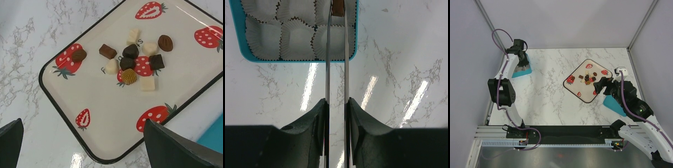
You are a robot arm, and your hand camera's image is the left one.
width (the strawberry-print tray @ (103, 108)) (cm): 35.6
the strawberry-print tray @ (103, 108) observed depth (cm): 43.3
